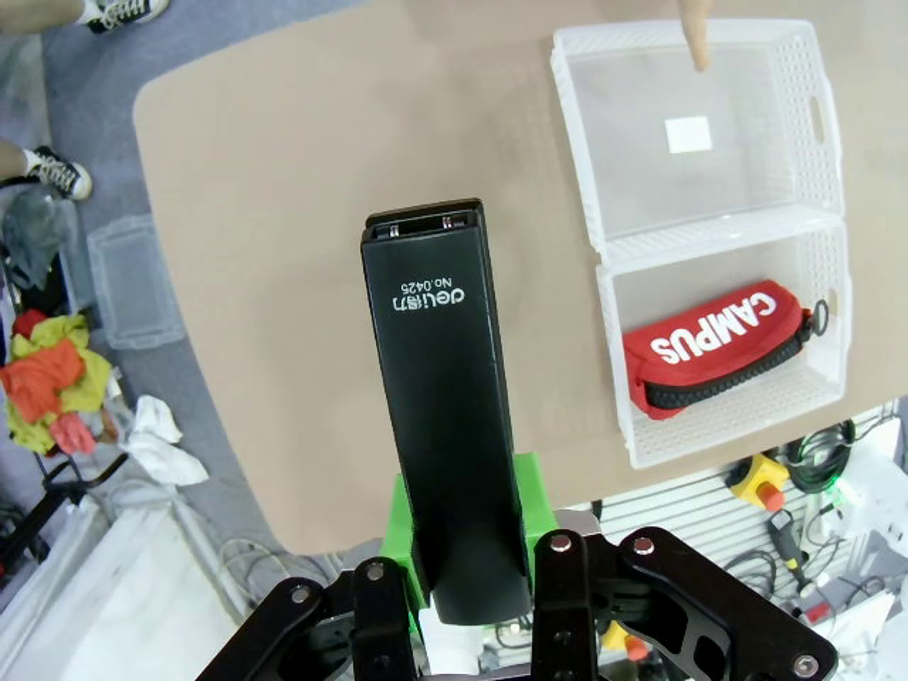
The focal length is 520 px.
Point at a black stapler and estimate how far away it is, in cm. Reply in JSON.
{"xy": [439, 413], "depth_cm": 11.6}
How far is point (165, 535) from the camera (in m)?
1.511
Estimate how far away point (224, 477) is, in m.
1.596
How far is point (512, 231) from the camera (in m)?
0.494
